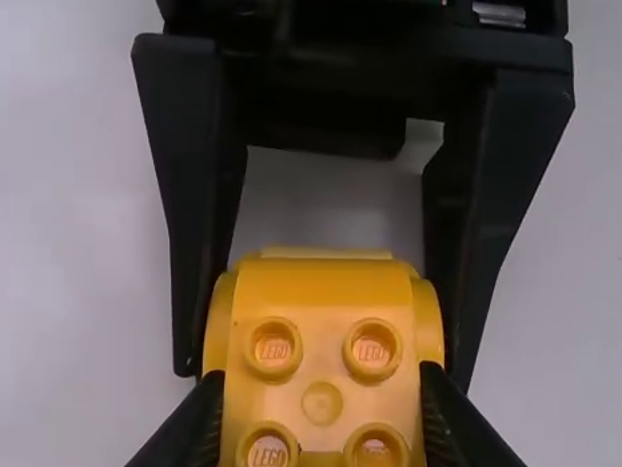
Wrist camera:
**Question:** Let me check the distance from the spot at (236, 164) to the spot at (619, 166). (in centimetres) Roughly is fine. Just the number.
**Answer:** 14

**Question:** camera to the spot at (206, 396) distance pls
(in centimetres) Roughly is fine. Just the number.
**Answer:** 8

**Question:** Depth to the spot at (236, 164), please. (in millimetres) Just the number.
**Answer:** 136

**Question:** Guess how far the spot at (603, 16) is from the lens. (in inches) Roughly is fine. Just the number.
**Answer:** 9

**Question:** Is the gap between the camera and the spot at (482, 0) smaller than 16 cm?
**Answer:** Yes.

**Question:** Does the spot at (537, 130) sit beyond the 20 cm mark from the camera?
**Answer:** No.

